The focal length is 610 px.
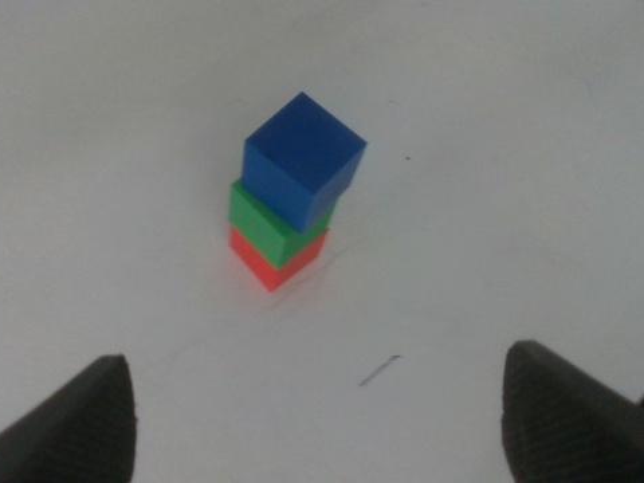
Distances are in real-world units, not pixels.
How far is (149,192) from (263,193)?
16.1 centimetres

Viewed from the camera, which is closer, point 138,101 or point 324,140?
point 324,140

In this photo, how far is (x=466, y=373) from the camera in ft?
1.489

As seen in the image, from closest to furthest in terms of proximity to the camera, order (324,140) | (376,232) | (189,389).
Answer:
(324,140), (189,389), (376,232)

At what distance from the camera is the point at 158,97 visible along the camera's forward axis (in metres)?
0.541

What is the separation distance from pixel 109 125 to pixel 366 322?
0.275 meters

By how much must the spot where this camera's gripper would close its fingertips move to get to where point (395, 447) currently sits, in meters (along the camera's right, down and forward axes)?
(0.050, 0.110, 0.301)

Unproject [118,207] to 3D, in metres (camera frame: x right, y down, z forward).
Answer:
(-0.162, -0.027, 0.479)

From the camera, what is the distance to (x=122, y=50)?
1.835 ft

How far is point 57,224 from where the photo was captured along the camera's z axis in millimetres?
462

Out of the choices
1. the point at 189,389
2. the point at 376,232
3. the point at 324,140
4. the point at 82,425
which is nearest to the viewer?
the point at 82,425

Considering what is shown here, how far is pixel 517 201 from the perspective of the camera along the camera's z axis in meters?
0.539

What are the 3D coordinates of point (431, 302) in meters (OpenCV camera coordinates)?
(0.086, 0.048, 0.479)

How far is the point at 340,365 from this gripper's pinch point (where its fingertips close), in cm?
32.9

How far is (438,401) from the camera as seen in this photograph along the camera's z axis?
0.441 m

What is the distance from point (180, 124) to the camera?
531 mm

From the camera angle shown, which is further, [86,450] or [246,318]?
[246,318]

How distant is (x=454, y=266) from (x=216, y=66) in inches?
11.29

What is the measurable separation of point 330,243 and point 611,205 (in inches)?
10.11

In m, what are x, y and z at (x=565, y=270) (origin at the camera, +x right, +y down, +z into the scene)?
(0.201, 0.024, 0.510)

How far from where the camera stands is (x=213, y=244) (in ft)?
1.558

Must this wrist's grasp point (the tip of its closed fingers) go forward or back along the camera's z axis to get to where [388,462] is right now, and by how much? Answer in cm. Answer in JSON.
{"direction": "forward", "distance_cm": 29.6}

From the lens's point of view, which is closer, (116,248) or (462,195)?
(116,248)

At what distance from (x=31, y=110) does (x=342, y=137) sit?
0.305m

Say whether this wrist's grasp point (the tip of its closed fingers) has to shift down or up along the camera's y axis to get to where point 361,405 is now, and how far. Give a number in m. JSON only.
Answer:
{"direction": "down", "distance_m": 0.085}

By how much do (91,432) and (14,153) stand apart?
455mm

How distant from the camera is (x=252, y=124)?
543 mm
